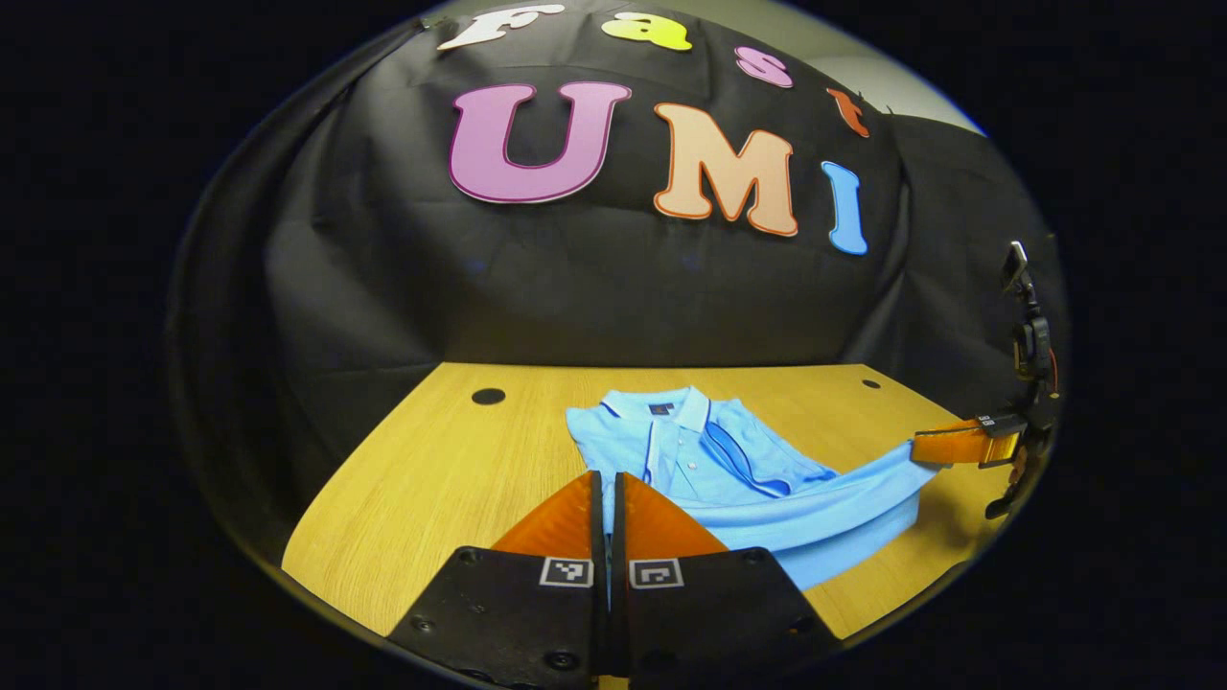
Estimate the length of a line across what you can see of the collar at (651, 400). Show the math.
Real size ≈ 16.0 cm
Edges: (606, 392), (708, 411)
Size in the image = sqrt((708 - 606)^2 + (411 - 392)^2) = 104 px
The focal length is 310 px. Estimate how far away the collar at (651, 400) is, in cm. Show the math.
Depth = focal length * real size / size in the image = 310 * 16.0 / 104 = 47.7 cm
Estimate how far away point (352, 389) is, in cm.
45.3
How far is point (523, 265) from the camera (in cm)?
49.4
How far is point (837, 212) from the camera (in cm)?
50.4
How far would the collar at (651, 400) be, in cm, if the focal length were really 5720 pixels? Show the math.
Depth = focal length * real size / size in the image = 5720 * 16.0 / 104 = 880.0 cm
